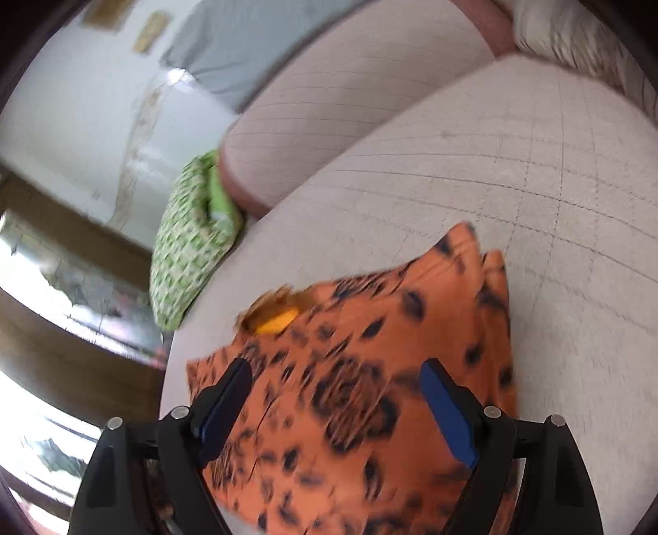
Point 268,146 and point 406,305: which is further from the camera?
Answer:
Point 268,146
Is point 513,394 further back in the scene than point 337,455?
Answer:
No
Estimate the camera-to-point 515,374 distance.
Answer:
About 0.110m
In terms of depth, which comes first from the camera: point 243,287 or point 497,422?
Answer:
Point 497,422
